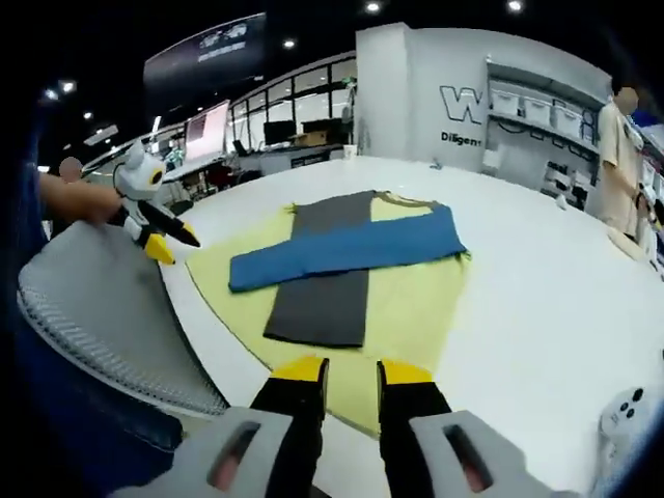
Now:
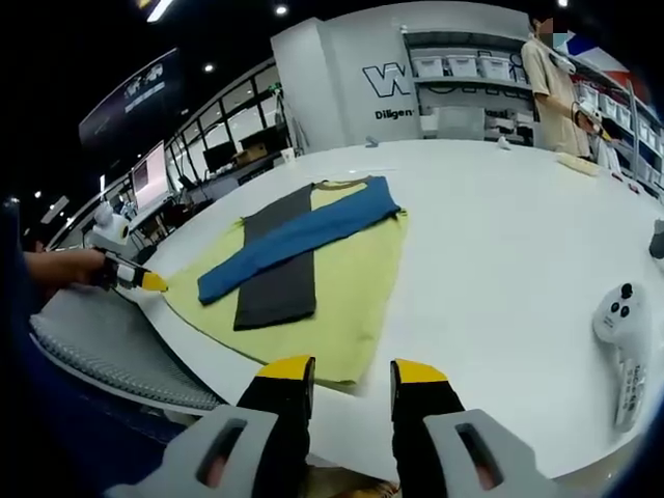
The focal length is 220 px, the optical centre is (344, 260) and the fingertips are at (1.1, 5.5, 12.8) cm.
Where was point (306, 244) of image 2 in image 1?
[363, 260]
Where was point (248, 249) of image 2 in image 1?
[295, 244]
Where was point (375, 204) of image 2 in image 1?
[440, 237]
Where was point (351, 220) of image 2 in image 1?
[413, 247]
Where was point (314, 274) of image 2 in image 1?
[367, 299]
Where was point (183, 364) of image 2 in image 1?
[195, 356]
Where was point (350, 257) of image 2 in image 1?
[407, 291]
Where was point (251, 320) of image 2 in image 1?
[286, 331]
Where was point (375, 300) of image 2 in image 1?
[426, 349]
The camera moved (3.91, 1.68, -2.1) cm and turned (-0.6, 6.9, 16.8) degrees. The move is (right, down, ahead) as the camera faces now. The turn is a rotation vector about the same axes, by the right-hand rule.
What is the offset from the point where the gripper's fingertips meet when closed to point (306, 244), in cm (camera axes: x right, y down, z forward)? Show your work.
In image 1: (363, 260)
Lens distortion: small
Without the rotation = (363, 260) rotated by (0.6, -6.9, -16.8) degrees = (336, 256)
Disparity in x = 336 - 306 = 30 px
Pixels from centre = 336 - 344 = -8 px
Depth = (focal length × move right - pixels from centre × move ahead) / disparity = (220 × 3.91 - (-8) × (-2.1)) / 30 = (860.2 - 16.8) / 30 = 843.4 / 30 = 28.1 cm
Right of the camera = (x - centre x) × depth / focal length = (306 - 344) × 28.1 / 220 = -4.9 cm
Down from the camera = (y - centre y) × depth / focal length = (244 - 260) × 28.1 / 220 = -2.0 cm
From the fingertips = (right, down, depth) - fingertips = (-4.9, -2.0, 28.1) - (1.1, 5.5, 12.8) = (-6.0, -7.5, 15.3) cm
If I closed now, would that point be between the fingertips? no
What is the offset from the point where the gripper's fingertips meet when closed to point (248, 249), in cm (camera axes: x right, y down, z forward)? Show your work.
In image 1: (295, 244)
Lens distortion: too large to triangulate
Depth ≈ 31.8 cm
Right of the camera ≈ -14.8 cm
Down from the camera ≈ -1.7 cm
From the fingertips = (right, down, depth) - fingertips = (-14.8, -1.7, 31.8) - (1.1, 5.5, 12.8) = (-15.9, -7.2, 19.0) cm
If I closed now, would that point be between the fingertips? no
